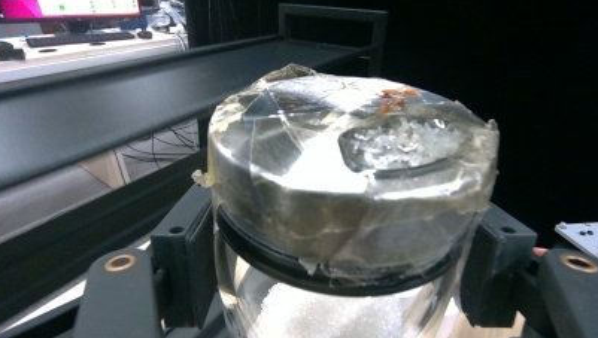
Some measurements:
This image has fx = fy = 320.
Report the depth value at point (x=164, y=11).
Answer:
1.89 meters
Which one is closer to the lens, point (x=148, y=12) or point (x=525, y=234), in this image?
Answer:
point (x=525, y=234)
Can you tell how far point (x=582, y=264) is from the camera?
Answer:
0.07 meters
